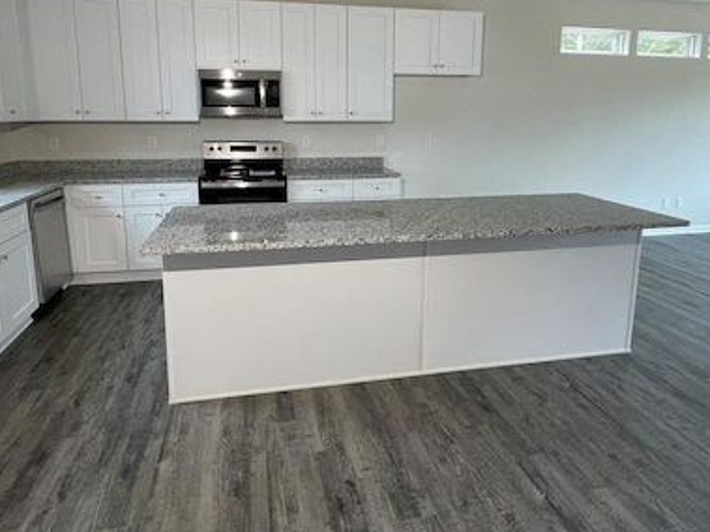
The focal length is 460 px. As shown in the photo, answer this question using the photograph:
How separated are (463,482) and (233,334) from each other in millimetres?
1297

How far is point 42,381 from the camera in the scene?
2.77m

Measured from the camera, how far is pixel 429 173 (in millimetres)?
5087

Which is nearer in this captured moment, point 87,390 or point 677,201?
point 87,390

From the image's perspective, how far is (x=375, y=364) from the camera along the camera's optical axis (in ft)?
9.18

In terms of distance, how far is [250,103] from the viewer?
4092 millimetres

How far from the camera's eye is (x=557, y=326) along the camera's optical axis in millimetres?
3000

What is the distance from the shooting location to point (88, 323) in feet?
11.3

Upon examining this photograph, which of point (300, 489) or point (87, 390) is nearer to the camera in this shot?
point (300, 489)

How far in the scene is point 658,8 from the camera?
16.6 feet

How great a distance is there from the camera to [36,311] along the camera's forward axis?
349cm

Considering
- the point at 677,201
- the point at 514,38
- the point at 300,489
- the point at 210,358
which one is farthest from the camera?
the point at 677,201

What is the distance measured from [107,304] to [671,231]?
6.35 m

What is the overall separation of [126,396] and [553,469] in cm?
216

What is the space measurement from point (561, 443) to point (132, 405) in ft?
7.07

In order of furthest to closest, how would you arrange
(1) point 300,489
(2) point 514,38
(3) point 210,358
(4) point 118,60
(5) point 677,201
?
1. (5) point 677,201
2. (2) point 514,38
3. (4) point 118,60
4. (3) point 210,358
5. (1) point 300,489

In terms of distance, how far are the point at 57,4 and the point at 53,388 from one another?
309cm

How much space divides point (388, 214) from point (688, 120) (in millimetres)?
5179

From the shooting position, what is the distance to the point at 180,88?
13.1 feet

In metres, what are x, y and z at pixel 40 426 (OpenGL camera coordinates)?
(-1.54, -0.75, -2.41)

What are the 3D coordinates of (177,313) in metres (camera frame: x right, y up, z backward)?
(-0.91, -0.22, -2.43)

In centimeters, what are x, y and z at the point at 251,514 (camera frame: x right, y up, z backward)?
(-40, -92, -195)

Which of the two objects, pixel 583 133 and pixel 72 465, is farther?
pixel 583 133
